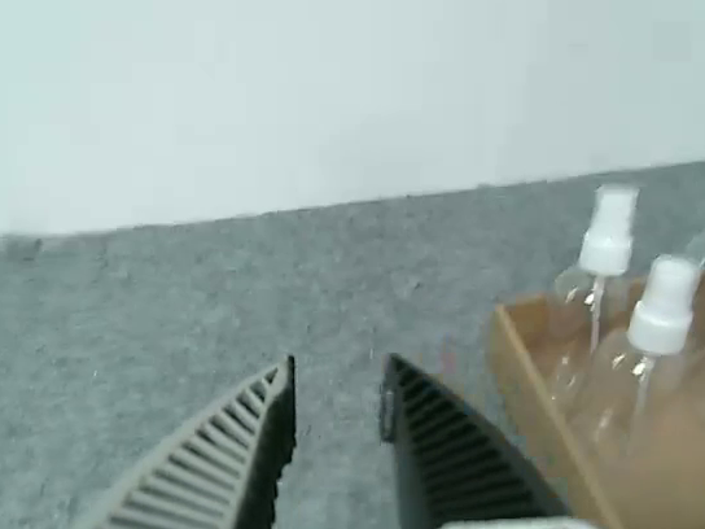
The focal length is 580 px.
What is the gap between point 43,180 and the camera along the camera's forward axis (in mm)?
442

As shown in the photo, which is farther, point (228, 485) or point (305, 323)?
point (305, 323)

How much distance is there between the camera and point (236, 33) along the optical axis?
0.398 m

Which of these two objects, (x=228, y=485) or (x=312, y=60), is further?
(x=312, y=60)

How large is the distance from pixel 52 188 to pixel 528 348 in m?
0.361

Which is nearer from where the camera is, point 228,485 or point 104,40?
point 228,485

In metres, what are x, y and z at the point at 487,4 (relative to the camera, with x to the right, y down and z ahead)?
(0.094, -0.180, 0.409)

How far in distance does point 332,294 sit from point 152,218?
175 millimetres

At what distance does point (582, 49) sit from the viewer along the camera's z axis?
1.444ft

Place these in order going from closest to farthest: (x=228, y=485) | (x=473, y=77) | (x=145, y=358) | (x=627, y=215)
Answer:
(x=228, y=485) → (x=627, y=215) → (x=145, y=358) → (x=473, y=77)

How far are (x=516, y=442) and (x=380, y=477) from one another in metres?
0.076

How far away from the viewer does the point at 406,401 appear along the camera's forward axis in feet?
0.357

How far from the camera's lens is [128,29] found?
38.7 cm

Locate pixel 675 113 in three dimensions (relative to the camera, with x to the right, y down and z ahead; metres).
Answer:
(0.268, -0.125, 0.485)

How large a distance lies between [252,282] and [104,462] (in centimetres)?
14.2

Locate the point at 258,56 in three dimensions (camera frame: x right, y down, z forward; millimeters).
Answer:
(-65, -144, 409)

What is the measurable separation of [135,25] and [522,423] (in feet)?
1.122

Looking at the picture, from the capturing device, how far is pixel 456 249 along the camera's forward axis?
41.4cm

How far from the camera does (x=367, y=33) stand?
41.0 centimetres

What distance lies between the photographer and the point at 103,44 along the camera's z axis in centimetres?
39.1

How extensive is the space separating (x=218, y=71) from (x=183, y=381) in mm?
214

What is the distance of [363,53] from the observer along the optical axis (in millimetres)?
418

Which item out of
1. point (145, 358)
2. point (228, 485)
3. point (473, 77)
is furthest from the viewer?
point (473, 77)
